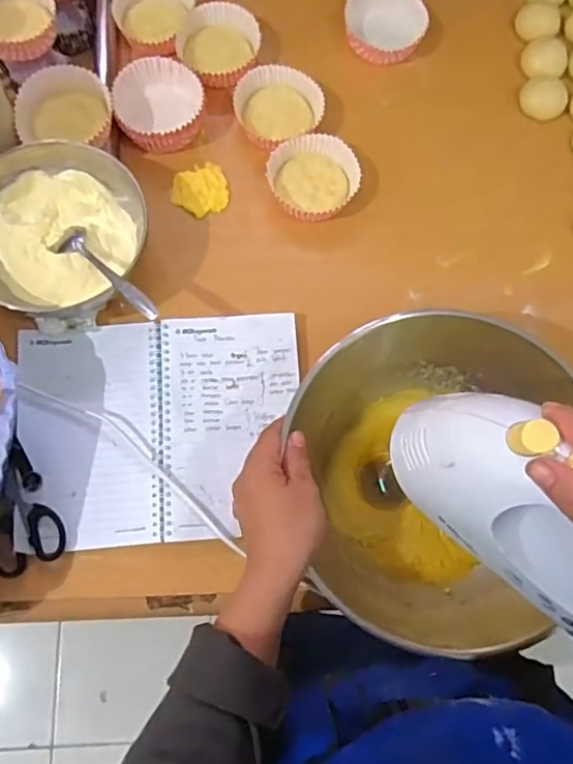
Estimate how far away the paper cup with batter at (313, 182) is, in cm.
63.2
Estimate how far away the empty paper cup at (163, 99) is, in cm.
64.1
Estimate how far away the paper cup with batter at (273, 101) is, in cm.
65.5
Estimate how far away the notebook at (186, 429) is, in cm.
55.8
